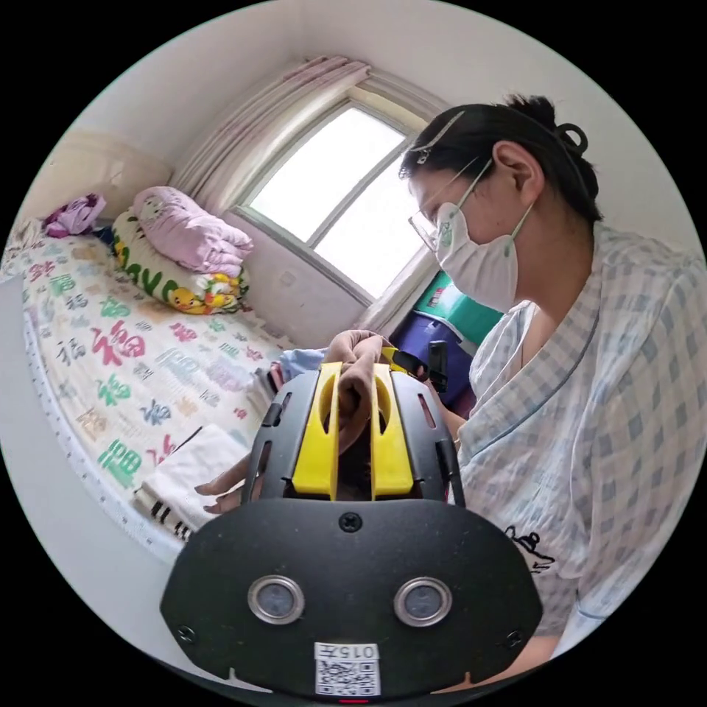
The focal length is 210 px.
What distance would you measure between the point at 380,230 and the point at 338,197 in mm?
382

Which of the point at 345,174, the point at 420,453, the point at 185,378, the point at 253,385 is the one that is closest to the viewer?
the point at 420,453

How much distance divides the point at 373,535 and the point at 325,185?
1653 mm

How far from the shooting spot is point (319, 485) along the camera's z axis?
2.39 inches

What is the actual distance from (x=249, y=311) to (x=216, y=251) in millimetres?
508

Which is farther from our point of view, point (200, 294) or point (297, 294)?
point (297, 294)

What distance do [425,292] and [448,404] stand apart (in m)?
0.622

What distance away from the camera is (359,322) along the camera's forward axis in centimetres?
123.1

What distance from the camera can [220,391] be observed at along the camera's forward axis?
559mm

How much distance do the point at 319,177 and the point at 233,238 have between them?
0.827m

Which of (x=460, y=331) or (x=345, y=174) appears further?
(x=345, y=174)

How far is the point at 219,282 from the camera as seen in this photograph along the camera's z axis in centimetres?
78.8

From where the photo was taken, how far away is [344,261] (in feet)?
4.298

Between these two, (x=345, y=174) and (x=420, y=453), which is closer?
(x=420, y=453)

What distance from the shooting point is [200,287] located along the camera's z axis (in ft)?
2.237

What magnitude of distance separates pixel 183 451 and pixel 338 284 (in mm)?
1135

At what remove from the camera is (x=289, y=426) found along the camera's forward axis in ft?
0.264

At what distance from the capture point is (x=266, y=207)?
3.763 ft

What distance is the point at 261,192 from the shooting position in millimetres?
1098

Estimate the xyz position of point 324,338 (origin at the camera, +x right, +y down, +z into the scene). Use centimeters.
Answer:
(-20.6, -14.4, 130.0)

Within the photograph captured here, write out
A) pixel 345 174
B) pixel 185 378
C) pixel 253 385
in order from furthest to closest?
pixel 345 174, pixel 253 385, pixel 185 378

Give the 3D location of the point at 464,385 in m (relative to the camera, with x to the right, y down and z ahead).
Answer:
(0.508, 0.116, 0.895)

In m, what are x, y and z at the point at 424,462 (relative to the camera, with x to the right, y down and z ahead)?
(0.025, 0.037, 0.067)
